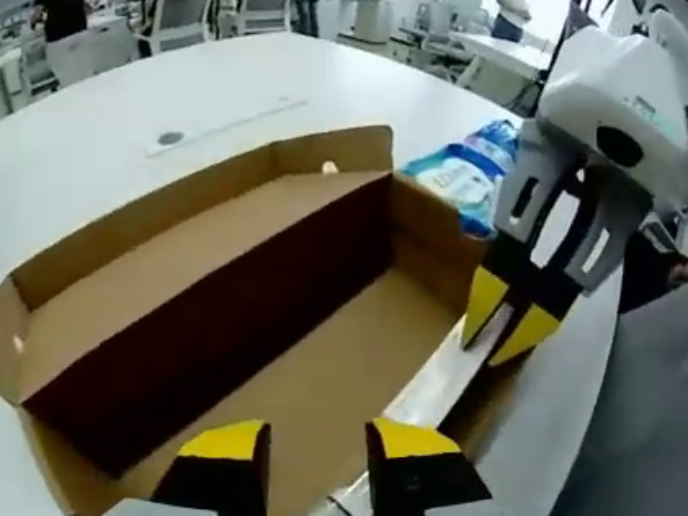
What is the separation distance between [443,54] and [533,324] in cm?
397.0

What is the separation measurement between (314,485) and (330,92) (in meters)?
0.615

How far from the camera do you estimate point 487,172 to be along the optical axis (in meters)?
0.408

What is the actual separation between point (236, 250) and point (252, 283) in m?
0.024

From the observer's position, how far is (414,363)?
0.247 m

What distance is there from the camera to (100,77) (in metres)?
0.644

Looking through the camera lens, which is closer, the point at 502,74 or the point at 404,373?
the point at 404,373

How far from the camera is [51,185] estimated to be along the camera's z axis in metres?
0.336

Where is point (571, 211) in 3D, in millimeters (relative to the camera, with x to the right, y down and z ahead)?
(352, -74, 448)

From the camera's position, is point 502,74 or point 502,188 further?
point 502,74

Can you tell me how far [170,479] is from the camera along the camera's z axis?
62 mm

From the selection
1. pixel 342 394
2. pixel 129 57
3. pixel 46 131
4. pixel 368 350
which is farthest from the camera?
pixel 129 57

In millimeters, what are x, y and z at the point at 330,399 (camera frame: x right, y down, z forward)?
(-8, 95, 220)

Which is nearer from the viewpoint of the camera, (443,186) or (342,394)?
(342,394)

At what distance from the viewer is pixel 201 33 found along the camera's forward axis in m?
2.075

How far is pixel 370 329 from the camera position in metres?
0.262

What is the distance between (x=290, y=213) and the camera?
8.91 inches

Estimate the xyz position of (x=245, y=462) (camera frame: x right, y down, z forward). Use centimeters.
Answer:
(-2.5, 5.3, 7.5)

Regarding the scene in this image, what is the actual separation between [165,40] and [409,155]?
242.7 centimetres

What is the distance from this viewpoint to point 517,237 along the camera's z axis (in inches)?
6.43

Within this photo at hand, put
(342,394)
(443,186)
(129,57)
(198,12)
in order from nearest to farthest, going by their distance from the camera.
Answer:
(342,394) < (443,186) < (198,12) < (129,57)

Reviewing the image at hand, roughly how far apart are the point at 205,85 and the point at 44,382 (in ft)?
2.071

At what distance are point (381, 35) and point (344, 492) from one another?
16.473 ft
